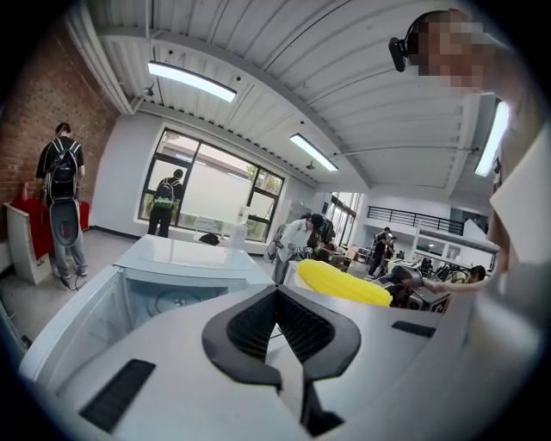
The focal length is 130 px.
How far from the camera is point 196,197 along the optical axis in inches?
116.53

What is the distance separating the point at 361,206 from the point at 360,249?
224.3 centimetres

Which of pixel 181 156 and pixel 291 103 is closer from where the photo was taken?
pixel 291 103

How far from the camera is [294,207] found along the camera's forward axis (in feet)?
12.329

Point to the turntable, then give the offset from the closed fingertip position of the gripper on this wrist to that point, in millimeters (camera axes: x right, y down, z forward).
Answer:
[176,302], offset (-386, 253, 273)

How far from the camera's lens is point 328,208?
4944 millimetres

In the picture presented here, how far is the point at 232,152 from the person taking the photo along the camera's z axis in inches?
125.71

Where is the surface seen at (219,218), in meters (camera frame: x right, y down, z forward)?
(-1.522, -0.126, 3.409)

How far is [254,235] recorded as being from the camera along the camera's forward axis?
4166 mm

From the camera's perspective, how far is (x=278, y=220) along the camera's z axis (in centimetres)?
395.4

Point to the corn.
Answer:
[343, 283]

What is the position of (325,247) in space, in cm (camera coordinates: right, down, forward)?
(186.7, 93.4, 469.9)

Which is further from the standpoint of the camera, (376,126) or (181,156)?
(181,156)

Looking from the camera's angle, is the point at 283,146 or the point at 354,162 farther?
the point at 283,146

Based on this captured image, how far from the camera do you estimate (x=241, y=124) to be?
7.655 feet

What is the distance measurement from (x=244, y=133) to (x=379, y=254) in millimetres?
5301

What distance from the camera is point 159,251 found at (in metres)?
0.337

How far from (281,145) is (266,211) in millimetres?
2044

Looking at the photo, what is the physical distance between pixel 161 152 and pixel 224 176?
5.539ft
